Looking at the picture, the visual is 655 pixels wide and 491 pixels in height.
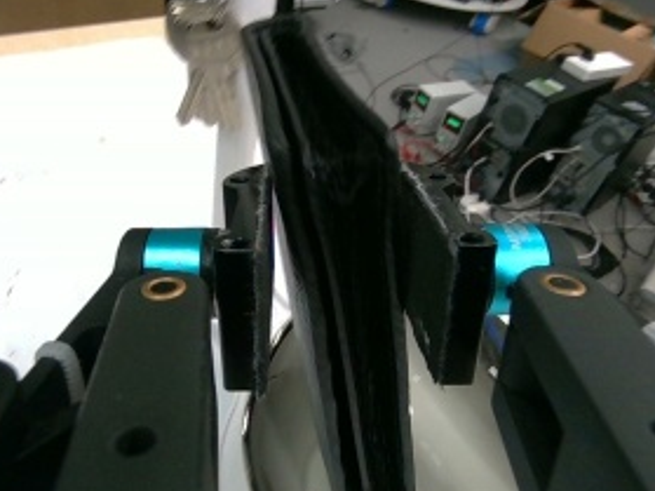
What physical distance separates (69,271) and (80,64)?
0.282m

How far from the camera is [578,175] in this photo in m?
1.540

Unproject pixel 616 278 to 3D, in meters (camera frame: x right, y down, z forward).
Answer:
(0.785, 0.089, 1.448)

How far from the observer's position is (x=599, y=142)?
1467 mm

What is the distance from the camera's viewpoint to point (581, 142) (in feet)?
4.936

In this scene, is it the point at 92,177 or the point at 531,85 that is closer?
the point at 92,177

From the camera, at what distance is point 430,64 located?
90.94 inches

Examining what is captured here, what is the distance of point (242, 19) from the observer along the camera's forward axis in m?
0.198

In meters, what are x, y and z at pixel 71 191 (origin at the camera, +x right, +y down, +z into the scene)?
(-0.189, -0.040, 0.363)

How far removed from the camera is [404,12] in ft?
8.989

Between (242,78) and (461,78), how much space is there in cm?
222.5

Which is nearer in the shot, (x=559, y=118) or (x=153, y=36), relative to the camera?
(x=153, y=36)

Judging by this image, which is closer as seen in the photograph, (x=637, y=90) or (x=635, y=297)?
(x=635, y=297)

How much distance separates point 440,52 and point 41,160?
233.9 centimetres

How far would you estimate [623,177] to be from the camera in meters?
1.599

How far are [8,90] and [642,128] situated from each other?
1480 millimetres

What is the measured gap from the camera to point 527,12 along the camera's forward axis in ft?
9.122
